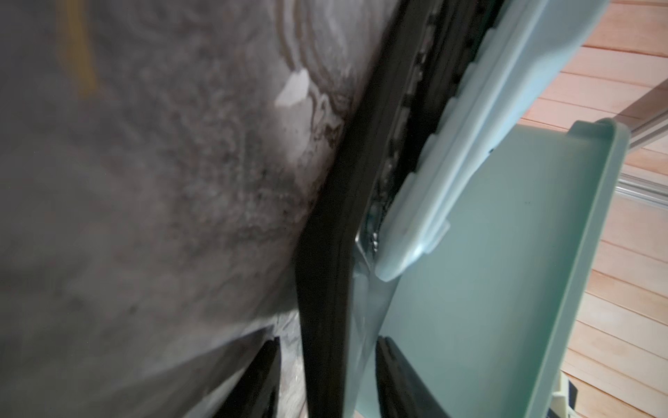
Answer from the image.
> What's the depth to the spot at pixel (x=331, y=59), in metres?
0.062 m
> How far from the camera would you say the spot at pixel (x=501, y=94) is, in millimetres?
65 mm
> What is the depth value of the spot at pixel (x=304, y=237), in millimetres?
80 mm
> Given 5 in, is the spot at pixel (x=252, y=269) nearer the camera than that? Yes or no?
yes
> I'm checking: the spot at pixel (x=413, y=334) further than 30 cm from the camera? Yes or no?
no
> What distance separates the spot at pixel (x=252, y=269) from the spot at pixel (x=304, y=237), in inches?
0.8 in
